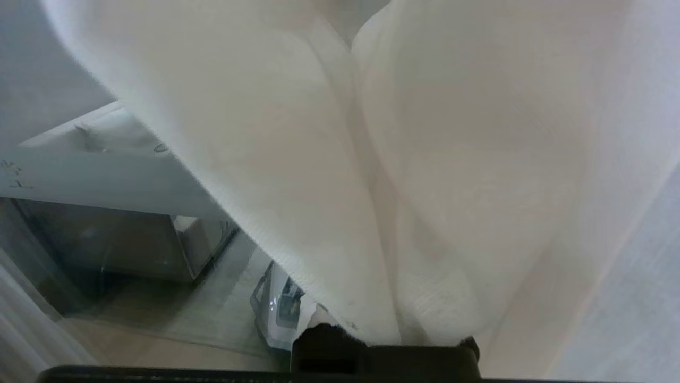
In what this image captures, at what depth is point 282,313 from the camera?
4.524ft

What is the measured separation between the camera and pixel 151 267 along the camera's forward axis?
1.597 metres

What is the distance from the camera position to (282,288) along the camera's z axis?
1.468 m

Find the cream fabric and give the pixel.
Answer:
(404, 160)
